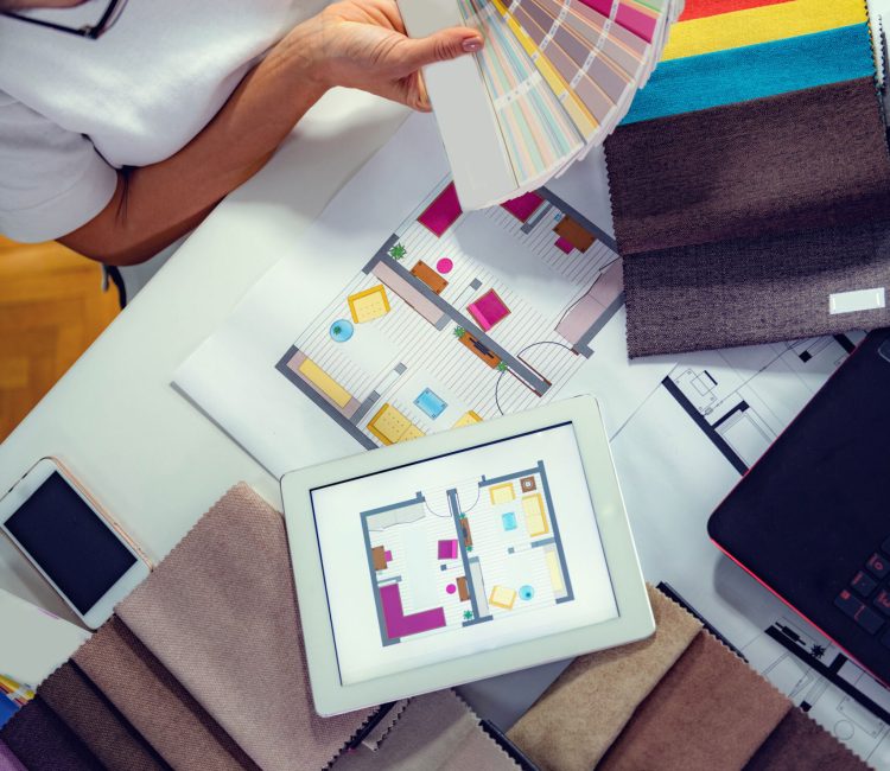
Width of the tablet greater than 9in?
(A) No
(B) Yes
=> A
